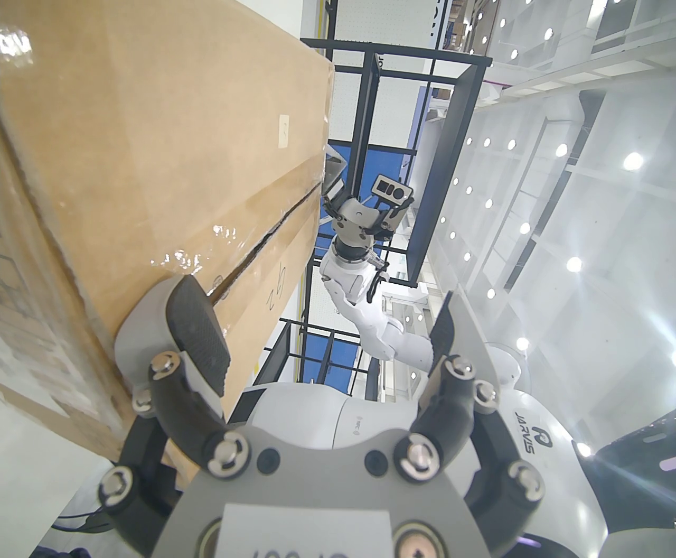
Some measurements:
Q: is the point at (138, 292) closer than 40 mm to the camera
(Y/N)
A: N
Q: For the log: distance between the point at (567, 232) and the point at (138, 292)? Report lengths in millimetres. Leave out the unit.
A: 5719
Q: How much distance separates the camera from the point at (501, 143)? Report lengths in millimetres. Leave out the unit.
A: 5001
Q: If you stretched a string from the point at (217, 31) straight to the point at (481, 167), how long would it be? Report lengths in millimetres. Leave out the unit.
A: 6884
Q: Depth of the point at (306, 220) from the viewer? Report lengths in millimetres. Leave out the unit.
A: 305
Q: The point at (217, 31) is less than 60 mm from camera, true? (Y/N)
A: N
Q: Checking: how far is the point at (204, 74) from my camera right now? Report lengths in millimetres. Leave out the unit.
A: 89
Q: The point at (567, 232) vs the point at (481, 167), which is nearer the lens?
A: point at (567, 232)
